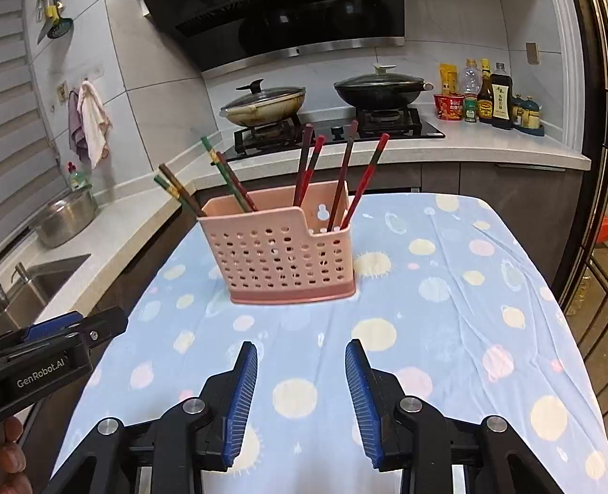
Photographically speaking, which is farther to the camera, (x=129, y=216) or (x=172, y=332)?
(x=129, y=216)

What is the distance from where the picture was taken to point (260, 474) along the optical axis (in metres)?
0.21

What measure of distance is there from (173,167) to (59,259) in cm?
50.6

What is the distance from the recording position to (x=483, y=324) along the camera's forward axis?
307 millimetres

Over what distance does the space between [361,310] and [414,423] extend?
1.010 ft

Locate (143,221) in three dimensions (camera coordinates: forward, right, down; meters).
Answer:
(0.642, -0.390, -0.071)

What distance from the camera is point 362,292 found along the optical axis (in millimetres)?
396

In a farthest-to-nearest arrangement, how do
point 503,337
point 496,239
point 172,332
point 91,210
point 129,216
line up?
1. point 91,210
2. point 129,216
3. point 496,239
4. point 172,332
5. point 503,337

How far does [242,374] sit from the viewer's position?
0.09 metres

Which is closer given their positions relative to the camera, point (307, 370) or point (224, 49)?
point (307, 370)

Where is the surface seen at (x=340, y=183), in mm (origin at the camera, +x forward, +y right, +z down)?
(360, 45, -80)

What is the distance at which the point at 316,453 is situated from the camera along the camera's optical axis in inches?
8.80

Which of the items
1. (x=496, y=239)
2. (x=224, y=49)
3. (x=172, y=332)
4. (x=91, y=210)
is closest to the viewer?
(x=172, y=332)

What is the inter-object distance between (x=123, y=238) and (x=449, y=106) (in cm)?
119.3

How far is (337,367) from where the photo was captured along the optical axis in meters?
0.30

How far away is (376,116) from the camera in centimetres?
96.0

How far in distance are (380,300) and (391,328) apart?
0.05m

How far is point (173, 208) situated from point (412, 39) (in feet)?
3.86

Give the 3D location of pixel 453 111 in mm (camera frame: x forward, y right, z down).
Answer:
(979, 591, -557)

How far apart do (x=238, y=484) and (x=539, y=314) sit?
41.4 cm

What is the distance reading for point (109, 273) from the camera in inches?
19.90

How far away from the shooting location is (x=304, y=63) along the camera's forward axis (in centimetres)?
111.5

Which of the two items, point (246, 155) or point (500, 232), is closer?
point (500, 232)
